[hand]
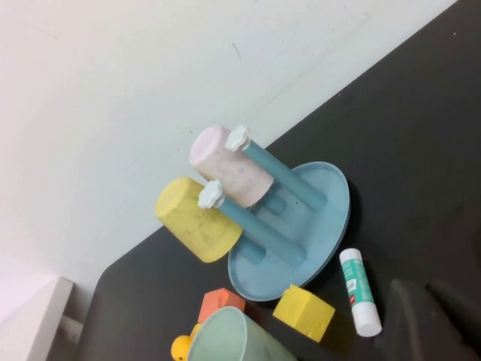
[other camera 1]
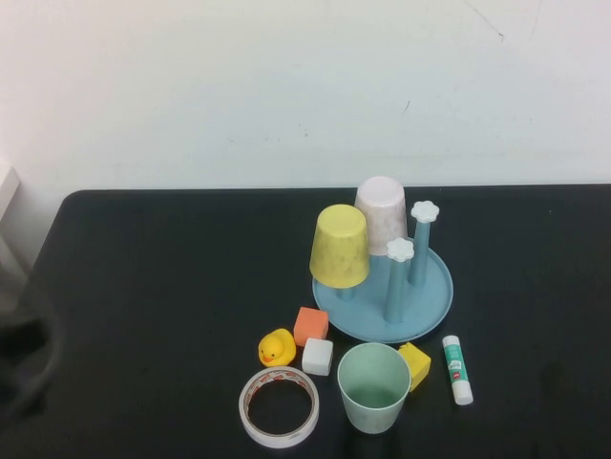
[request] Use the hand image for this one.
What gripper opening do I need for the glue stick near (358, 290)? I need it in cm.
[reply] About 1.7 cm
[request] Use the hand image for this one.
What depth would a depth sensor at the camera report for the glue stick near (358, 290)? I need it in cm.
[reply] About 33.8 cm
